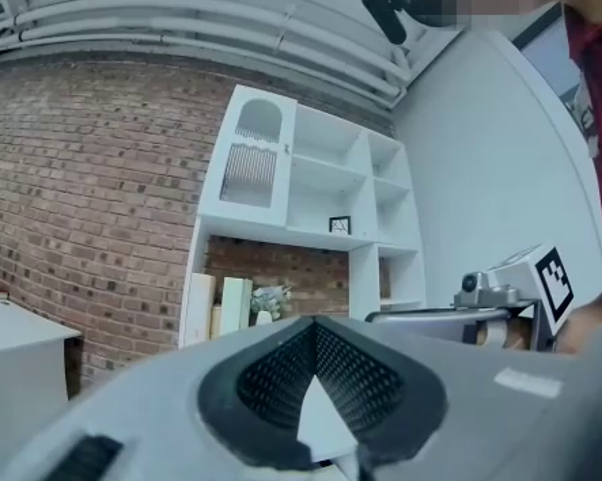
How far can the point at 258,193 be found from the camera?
2.420ft

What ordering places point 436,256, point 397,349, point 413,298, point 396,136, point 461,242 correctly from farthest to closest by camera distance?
point 396,136 > point 436,256 > point 461,242 > point 413,298 > point 397,349

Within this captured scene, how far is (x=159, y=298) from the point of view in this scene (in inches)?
31.85

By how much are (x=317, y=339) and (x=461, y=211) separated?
4.588 ft

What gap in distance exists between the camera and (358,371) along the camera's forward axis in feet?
0.26

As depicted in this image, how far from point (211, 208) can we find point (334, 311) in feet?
2.64

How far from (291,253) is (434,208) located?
1.04m

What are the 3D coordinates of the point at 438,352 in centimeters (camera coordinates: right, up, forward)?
(5.4, -4.6, 6.9)

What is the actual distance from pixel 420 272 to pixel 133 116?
1.83 metres

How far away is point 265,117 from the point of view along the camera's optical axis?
886 millimetres

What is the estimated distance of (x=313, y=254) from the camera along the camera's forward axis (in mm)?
1102

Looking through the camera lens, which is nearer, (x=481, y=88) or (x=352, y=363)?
(x=352, y=363)

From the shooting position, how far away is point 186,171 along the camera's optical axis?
959 millimetres

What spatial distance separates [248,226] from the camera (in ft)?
2.42

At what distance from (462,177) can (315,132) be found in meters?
0.97

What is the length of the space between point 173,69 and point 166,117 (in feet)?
1.61

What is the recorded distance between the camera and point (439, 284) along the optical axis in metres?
1.18

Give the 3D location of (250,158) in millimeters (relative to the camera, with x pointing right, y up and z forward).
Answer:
(-198, 319, 750)

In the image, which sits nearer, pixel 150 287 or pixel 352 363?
pixel 352 363

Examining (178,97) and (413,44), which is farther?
(413,44)

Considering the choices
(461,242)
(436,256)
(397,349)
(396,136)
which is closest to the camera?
(397,349)

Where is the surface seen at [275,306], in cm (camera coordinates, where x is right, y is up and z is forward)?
(-10.7, -27.4, 83.7)

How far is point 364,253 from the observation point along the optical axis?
0.94 m
